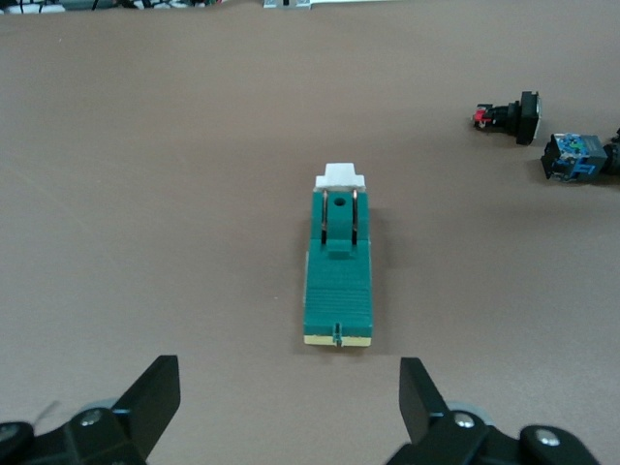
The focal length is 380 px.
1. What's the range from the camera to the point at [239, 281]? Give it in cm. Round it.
roughly 29cm
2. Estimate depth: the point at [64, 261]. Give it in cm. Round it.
roughly 31cm
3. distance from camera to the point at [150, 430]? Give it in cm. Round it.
roughly 13cm
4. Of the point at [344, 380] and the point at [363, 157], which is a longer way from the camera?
the point at [363, 157]
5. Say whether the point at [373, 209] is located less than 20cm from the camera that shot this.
no
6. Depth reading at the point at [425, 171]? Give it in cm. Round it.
roughly 36cm
